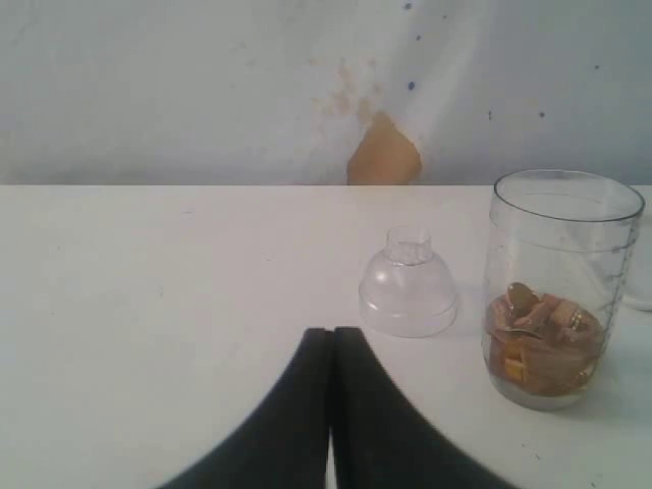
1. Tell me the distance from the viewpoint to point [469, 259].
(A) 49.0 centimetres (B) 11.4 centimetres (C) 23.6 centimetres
(A)
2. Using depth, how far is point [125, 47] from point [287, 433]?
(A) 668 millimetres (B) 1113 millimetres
(A)
